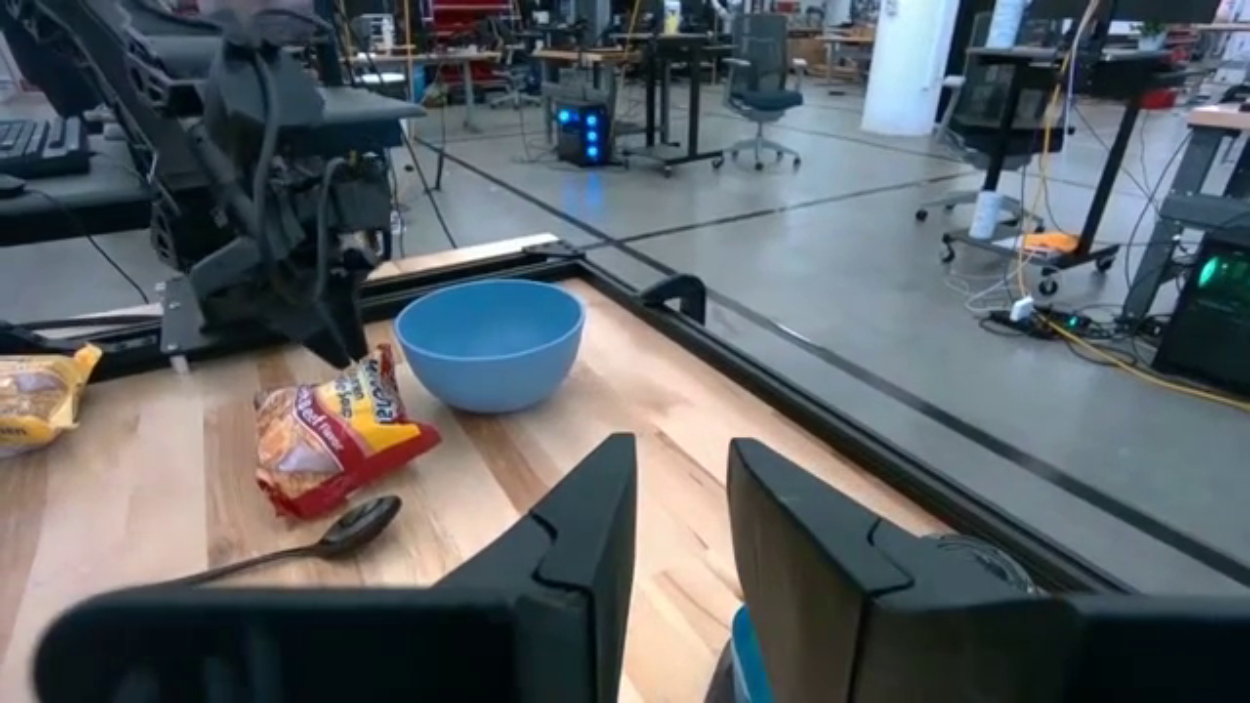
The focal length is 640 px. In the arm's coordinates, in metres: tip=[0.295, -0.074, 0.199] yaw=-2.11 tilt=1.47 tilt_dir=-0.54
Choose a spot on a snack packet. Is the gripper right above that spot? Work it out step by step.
Snack packet: at (329, 438)
Going straight down, the gripper lands: below the picture
Offset right in the picture ≈ -0.204 m
Offset up in the picture ≈ 0.252 m
Picture right, in the arm's axes = (cos(yaw), sin(yaw)) = (cos(-2.11), sin(-2.11)) = (-0.513, -0.858)
Picture up, in the arm's axes = (-sin(yaw), cos(yaw)) = (0.858, -0.513)
Move = offset right × picture right + offset up × picture up = -0.204 × (-0.513, -0.858) + 0.252 × (0.858, -0.513) = (0.321, 0.046) m
New position = tip + move = (0.295, -0.074) + (0.321, 0.046) = (0.616, -0.028) m
Distance to move = √(0.321² + 0.046²) = 0.324 m
Lined up (within 0.02 m)? 0.324 ≥ 0.02, so no
